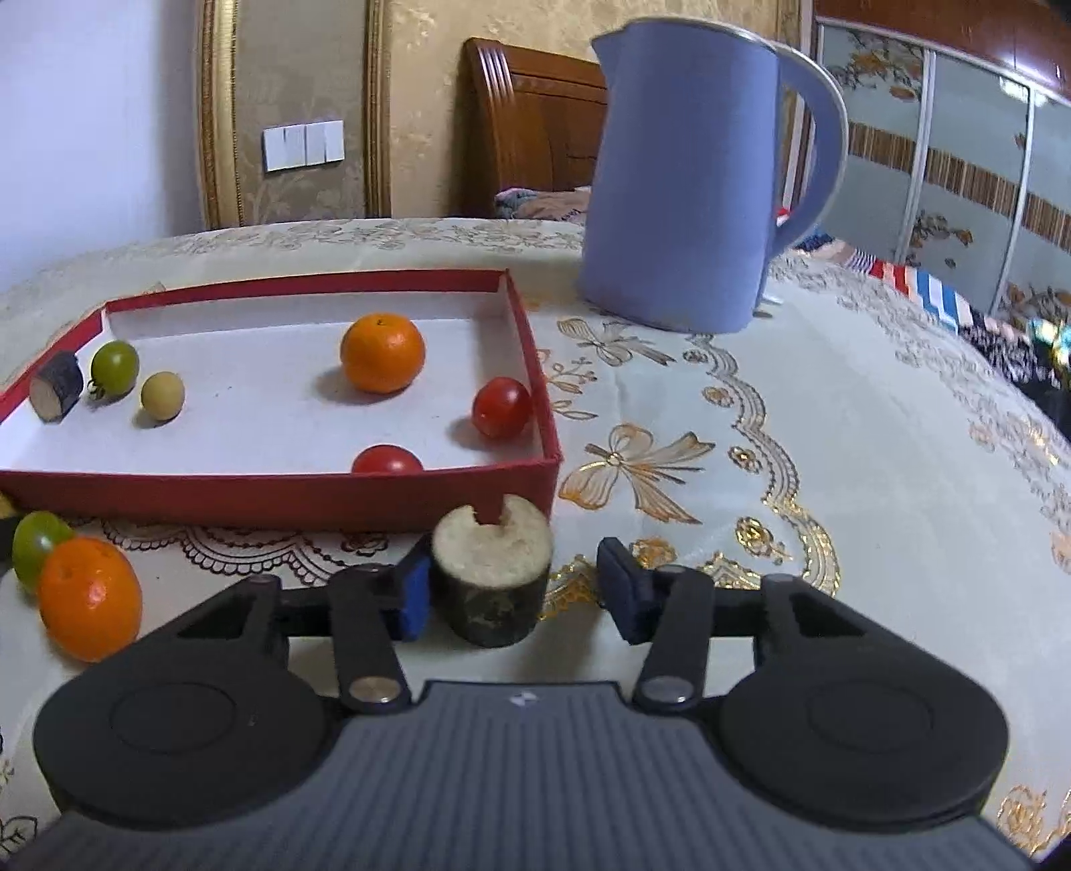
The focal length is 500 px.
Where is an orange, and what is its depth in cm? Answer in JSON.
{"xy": [381, 352], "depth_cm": 22.9}
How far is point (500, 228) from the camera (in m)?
0.56
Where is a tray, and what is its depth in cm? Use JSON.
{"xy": [262, 445], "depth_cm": 21.0}
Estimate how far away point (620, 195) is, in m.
0.33
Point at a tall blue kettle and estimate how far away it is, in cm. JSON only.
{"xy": [682, 237], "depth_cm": 31.4}
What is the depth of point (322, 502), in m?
0.16
